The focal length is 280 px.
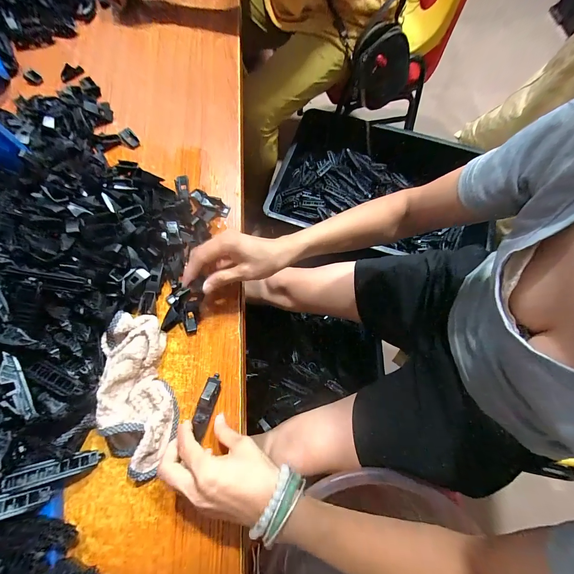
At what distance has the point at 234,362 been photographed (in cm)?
34.1

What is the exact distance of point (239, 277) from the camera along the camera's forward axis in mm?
323

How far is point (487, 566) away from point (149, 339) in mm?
379

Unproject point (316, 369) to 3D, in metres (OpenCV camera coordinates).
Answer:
(0.070, 0.198, 0.664)

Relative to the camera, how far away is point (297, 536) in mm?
242

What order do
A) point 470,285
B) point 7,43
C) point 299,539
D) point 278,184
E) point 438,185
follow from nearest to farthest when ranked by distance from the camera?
1. point 299,539
2. point 438,185
3. point 470,285
4. point 7,43
5. point 278,184

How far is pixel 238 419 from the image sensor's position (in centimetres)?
32.2

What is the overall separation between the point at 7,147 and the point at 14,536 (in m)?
0.459

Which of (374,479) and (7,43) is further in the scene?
(7,43)

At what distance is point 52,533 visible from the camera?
26.8 cm

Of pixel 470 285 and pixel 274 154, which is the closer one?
pixel 470 285

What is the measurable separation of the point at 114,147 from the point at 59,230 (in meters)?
0.196

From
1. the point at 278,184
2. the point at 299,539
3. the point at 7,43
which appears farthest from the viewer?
the point at 278,184

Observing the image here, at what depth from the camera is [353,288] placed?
52.5 cm

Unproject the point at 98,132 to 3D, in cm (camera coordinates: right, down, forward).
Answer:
(-31.3, -25.7, 45.8)

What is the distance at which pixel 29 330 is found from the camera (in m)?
0.302

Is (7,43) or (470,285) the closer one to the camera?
(470,285)

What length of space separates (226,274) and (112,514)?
28.4 centimetres

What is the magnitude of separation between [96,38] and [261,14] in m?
0.504

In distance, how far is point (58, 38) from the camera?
537mm

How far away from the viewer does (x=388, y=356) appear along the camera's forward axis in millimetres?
687

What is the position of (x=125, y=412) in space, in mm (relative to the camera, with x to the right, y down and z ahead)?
(-171, 133, 291)

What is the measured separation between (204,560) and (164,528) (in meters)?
0.052
